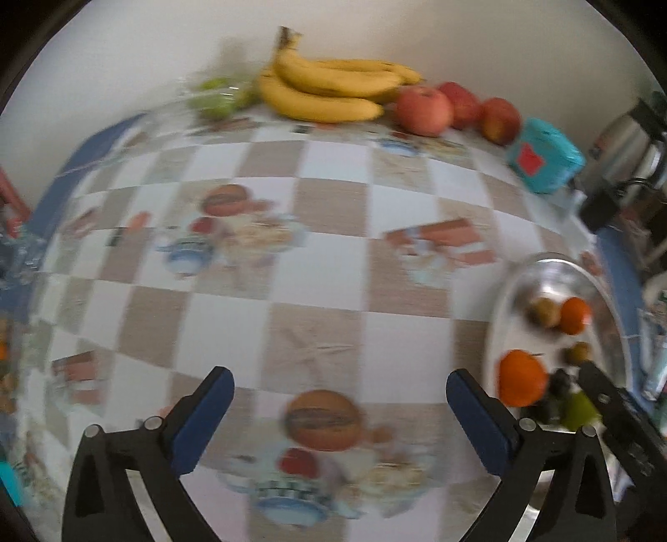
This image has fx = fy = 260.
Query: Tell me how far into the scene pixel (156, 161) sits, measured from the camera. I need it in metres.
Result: about 0.234 m
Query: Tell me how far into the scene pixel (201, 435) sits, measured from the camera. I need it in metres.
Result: about 0.071 m
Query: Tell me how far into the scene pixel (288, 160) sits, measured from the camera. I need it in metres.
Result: about 0.233 m
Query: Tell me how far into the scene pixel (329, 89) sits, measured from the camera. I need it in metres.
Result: about 0.232 m
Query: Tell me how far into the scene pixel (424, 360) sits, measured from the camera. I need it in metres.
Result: about 0.166 m
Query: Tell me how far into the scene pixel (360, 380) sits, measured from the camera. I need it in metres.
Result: about 0.159 m
